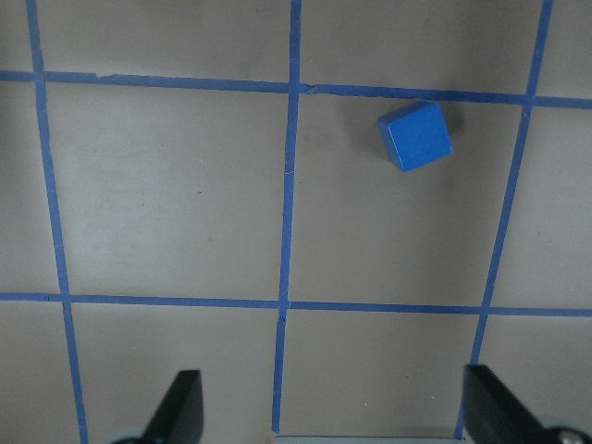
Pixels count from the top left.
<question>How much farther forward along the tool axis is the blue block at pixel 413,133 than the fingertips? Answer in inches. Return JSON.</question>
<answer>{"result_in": 9.5}</answer>
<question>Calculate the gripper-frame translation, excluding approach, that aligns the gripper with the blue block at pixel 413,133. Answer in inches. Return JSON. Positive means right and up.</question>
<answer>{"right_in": 3.6, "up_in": 4.4}</answer>
